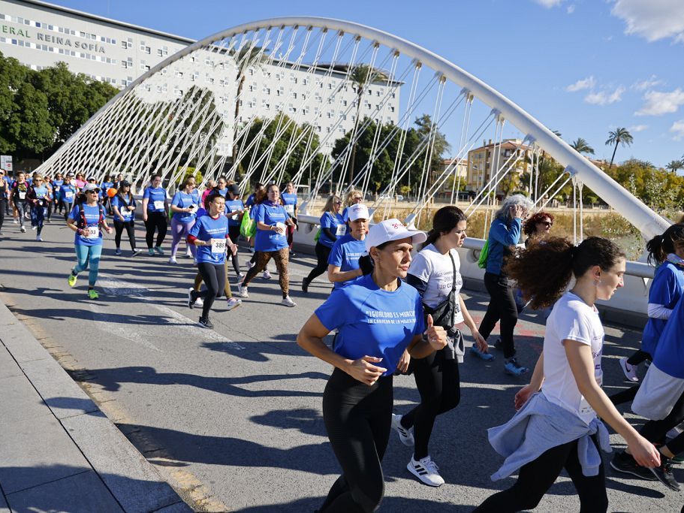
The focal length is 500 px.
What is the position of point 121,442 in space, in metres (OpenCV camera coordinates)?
(-1.53, 1.28, 3.46)

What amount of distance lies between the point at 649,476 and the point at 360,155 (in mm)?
67637

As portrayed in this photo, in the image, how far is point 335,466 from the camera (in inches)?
137

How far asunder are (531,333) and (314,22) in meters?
18.7

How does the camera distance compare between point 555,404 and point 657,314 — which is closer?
point 555,404

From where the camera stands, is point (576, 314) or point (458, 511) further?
point (458, 511)

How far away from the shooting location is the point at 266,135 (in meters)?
65.1

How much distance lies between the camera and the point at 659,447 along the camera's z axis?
3379 mm

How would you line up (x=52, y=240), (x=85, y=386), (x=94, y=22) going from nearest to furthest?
(x=85, y=386)
(x=52, y=240)
(x=94, y=22)

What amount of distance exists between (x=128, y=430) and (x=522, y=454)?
304 cm

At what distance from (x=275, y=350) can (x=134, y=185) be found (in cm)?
2871

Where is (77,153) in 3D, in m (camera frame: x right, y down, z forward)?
(-20.65, -8.04, 39.08)

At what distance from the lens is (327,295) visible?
899 cm

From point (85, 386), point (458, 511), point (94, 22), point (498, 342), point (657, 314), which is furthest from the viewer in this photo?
point (94, 22)

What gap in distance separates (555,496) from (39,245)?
47.4 feet

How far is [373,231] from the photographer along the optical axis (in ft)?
8.14

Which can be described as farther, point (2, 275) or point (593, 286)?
point (2, 275)

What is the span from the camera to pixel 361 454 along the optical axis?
2.29 meters

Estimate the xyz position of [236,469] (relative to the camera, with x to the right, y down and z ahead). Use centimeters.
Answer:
(-72, 145, 341)

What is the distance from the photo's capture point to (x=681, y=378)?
126 inches

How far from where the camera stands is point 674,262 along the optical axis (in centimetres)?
401

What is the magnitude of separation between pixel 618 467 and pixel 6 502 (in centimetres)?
388

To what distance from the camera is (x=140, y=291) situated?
29.1ft
